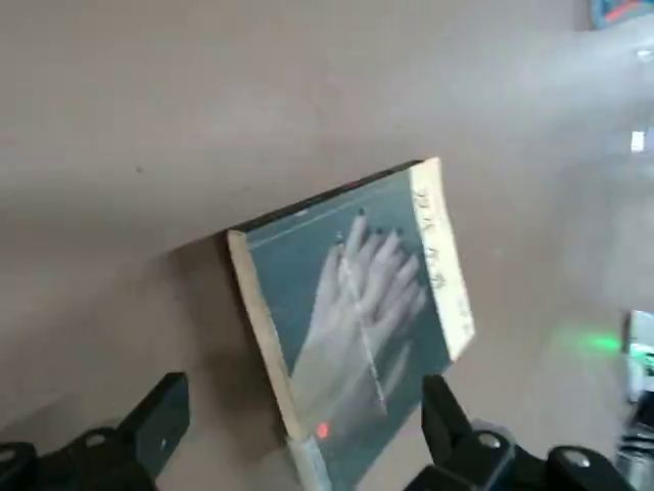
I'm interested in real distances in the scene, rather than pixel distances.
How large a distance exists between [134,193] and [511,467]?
171mm

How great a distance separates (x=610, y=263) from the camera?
0.86 meters

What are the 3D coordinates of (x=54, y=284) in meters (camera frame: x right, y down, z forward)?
(-0.108, 0.013, 0.154)

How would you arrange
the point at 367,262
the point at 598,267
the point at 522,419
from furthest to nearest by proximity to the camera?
1. the point at 598,267
2. the point at 522,419
3. the point at 367,262

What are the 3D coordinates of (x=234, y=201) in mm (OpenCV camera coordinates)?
(-50, -27, 211)

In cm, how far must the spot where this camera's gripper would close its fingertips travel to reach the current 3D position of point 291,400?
4.8

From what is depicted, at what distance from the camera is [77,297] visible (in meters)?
0.16

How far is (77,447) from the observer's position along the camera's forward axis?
0.307 ft

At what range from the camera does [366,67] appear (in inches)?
11.23

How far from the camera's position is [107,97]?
0.549 feet

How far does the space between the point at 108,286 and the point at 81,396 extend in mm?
45

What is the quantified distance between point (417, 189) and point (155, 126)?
0.19 m

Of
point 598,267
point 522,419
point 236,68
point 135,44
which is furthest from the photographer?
point 598,267

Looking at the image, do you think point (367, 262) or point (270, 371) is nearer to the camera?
point (270, 371)

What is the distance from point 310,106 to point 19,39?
0.14 meters

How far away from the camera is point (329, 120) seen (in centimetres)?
26.0

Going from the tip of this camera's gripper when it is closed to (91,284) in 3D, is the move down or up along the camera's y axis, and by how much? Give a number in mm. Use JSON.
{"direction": "up", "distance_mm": 37}

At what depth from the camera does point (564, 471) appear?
0.09 metres

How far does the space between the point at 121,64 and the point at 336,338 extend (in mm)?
169

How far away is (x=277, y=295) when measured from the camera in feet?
0.62

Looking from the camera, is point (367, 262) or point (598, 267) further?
point (598, 267)

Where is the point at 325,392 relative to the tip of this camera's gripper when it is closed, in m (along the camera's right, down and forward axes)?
(0.006, 0.026, 0.059)

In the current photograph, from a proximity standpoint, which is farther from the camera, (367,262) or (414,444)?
(414,444)

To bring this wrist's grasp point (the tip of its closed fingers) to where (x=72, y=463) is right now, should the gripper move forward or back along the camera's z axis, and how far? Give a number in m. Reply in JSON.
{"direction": "back", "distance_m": 0.068}

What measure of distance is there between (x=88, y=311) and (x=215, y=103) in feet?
0.38

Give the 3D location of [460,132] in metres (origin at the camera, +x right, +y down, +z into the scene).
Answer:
(0.128, -0.115, 0.384)

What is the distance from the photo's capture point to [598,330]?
2.574ft
